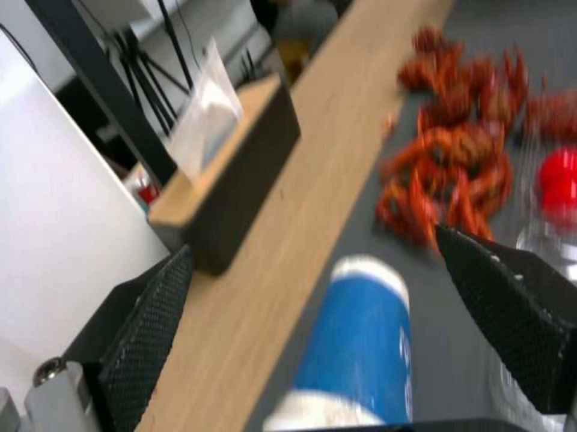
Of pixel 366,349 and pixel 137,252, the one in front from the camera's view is pixel 366,349.
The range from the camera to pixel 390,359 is 176mm.
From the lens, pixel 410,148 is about 303mm away.
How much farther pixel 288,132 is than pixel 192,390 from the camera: 132mm.
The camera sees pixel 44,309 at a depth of 294mm.
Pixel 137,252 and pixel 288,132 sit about 241mm from each other.
